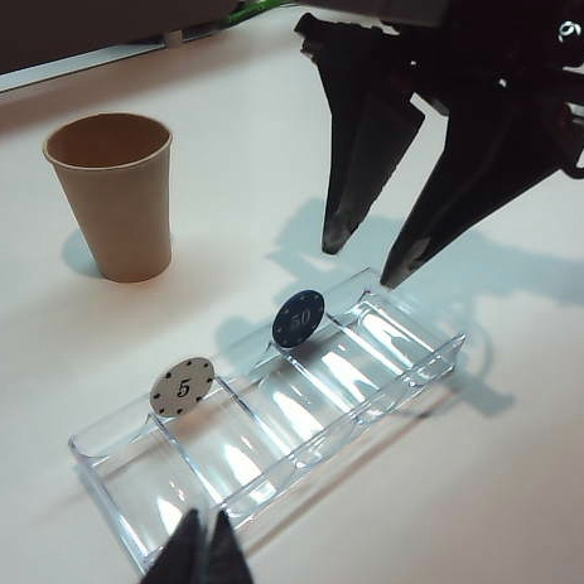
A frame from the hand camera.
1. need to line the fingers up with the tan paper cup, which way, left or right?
left
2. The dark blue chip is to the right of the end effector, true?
yes
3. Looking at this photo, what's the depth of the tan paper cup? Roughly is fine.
328 millimeters
